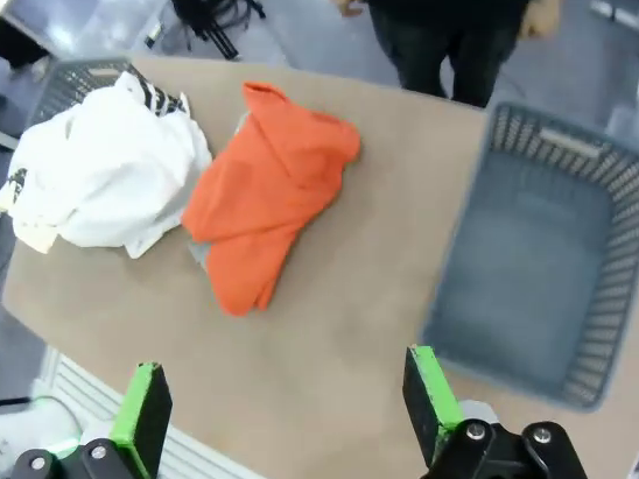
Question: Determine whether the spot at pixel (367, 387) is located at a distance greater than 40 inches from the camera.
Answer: no

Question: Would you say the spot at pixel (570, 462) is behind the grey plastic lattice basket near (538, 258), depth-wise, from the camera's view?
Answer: no

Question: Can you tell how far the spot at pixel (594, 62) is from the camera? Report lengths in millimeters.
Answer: 1384 millimeters

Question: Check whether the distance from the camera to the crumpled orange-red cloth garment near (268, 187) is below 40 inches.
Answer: yes

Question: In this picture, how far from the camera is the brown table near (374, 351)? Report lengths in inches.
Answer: 21.4 inches

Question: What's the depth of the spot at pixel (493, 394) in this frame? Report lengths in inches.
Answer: 19.5 inches

